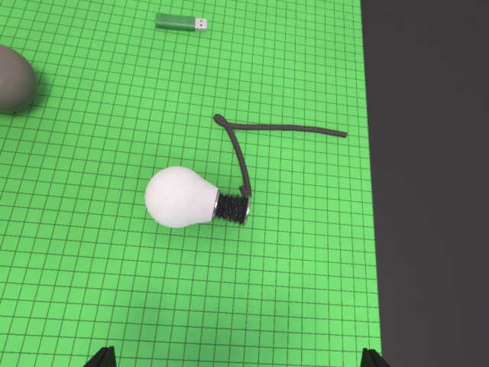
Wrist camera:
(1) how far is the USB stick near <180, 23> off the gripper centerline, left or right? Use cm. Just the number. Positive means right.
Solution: -5.9
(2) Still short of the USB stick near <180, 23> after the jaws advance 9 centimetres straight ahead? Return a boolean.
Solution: true
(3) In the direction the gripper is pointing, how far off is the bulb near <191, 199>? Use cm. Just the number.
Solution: 9.6
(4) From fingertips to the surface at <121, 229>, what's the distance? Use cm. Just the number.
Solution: 15.1
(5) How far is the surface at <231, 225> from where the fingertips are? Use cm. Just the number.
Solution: 12.9
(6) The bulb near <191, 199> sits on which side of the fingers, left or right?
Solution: left
